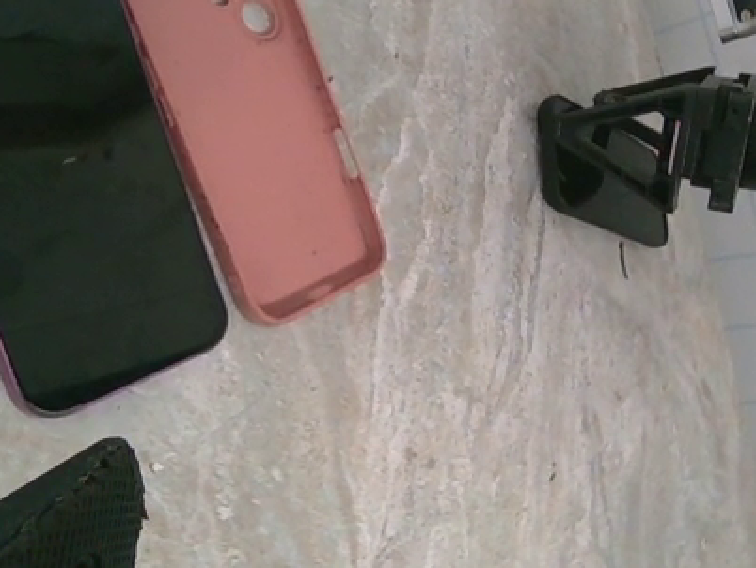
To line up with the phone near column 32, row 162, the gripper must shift left.
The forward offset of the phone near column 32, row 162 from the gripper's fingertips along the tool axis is 13.1 centimetres.
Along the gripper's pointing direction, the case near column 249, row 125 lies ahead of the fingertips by 20.3 centimetres.
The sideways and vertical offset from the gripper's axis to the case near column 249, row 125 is 8.2 centimetres left and 2.6 centimetres down.
